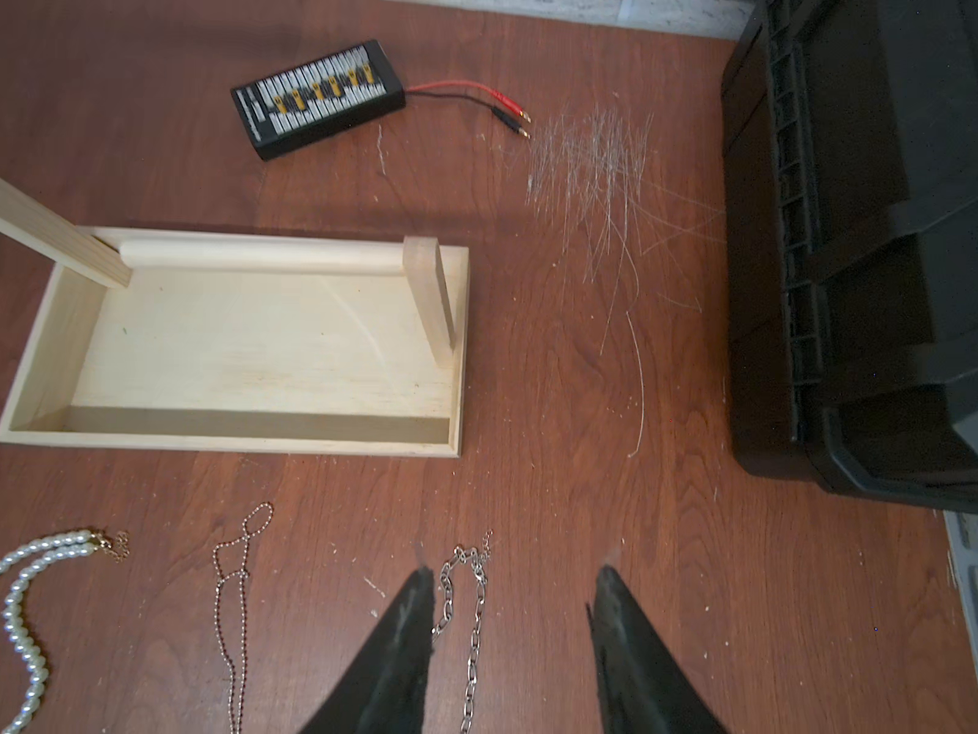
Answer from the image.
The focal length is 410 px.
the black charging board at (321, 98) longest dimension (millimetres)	141
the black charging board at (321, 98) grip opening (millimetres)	70
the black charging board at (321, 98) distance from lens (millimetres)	378
